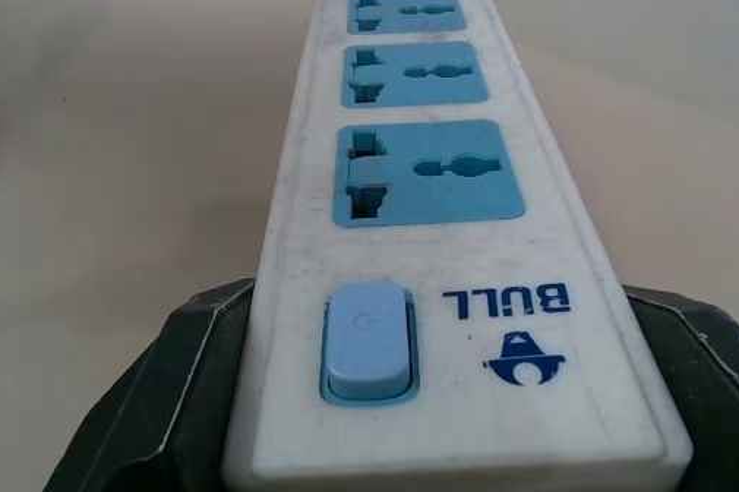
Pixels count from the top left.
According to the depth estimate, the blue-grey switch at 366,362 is 69 millimetres from the camera.
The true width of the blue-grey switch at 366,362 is 10 millimetres.
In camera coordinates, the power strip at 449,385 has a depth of 70 millimetres.
